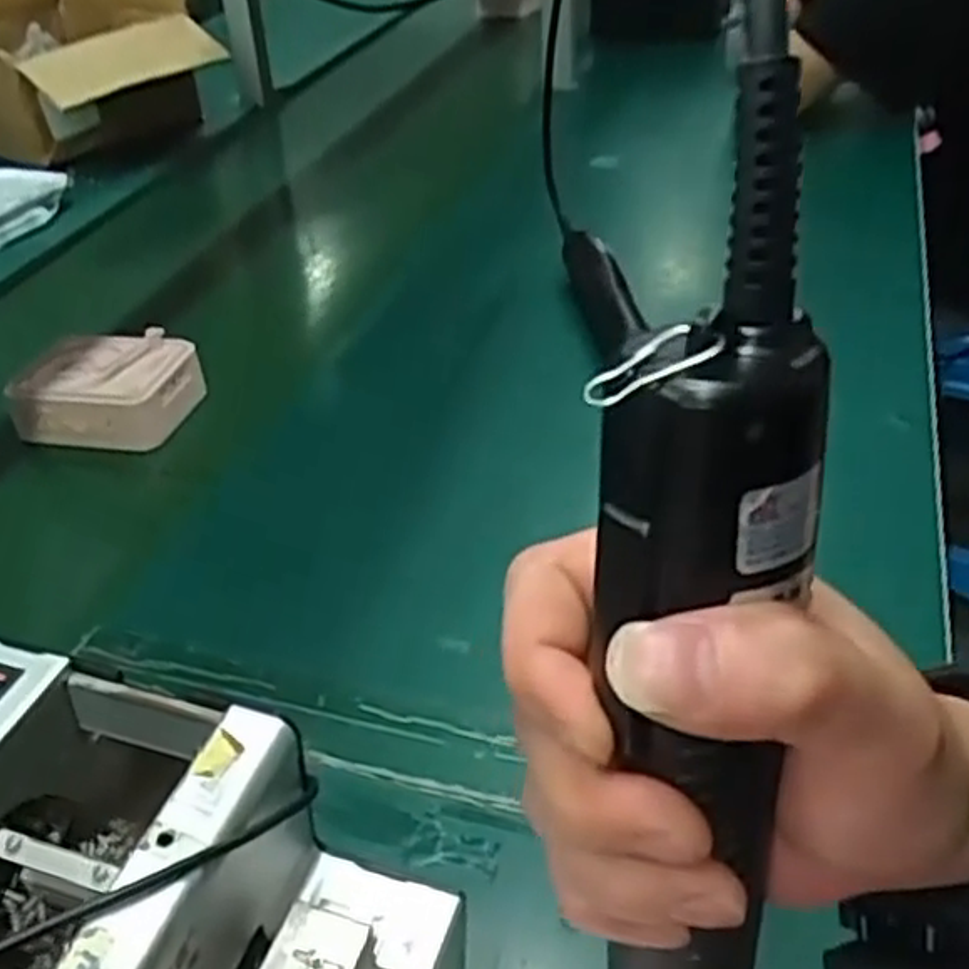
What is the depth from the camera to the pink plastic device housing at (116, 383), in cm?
79.8
